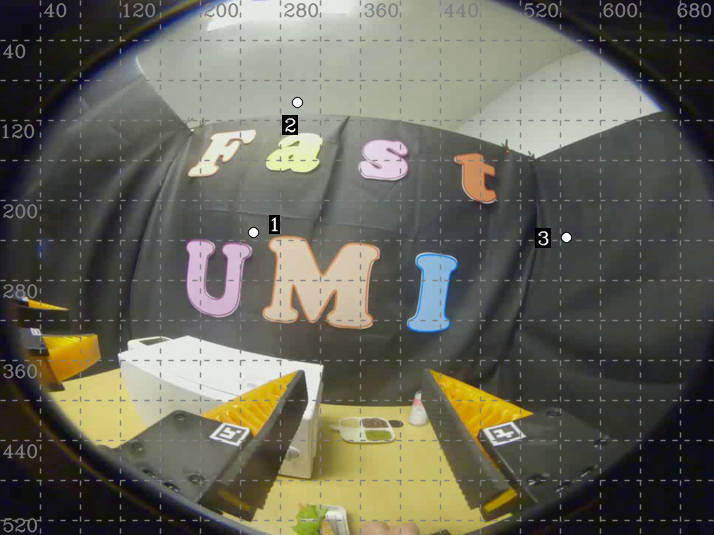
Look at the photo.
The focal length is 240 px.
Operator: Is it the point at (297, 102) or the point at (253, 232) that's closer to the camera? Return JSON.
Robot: {"estimate": "point at (253, 232)"}
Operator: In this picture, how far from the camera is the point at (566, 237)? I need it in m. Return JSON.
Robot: {"estimate_m": 0.638}
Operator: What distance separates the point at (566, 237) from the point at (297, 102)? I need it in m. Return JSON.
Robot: {"estimate_m": 2.357}
